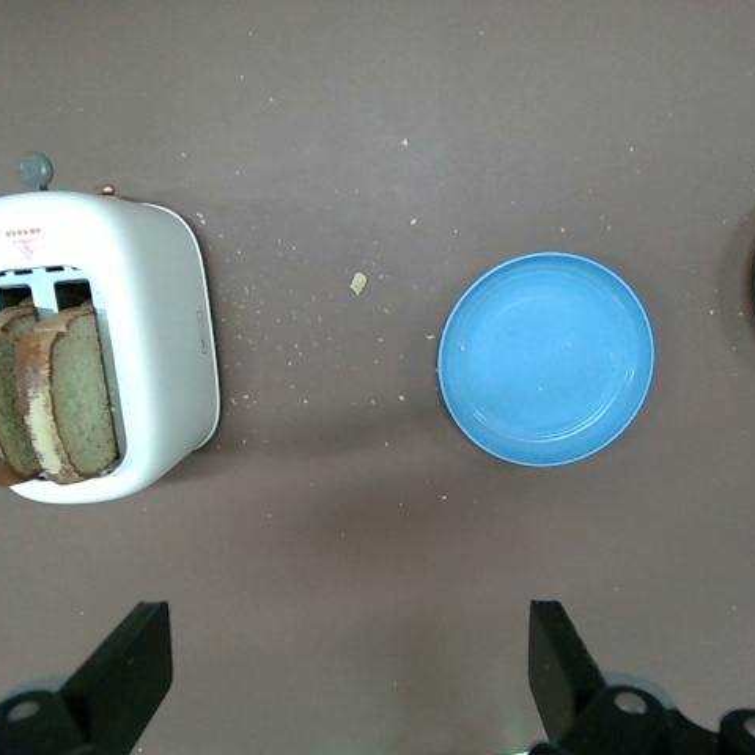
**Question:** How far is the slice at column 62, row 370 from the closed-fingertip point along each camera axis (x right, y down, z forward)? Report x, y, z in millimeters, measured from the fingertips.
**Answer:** -189, -71, 204

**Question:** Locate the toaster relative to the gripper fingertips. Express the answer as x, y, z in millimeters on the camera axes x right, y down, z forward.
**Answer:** -212, -152, 242

